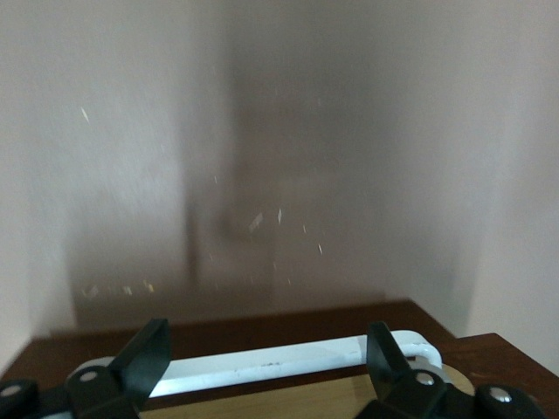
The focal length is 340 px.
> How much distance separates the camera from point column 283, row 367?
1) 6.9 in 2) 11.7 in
1
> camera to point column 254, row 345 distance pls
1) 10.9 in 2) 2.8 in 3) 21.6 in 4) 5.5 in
1
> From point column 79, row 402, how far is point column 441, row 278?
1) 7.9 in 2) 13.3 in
2
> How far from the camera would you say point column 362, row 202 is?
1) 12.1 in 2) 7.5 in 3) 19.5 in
1
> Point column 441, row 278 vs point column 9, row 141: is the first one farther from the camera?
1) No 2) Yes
2
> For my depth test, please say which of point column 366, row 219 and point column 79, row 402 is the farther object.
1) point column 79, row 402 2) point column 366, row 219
2
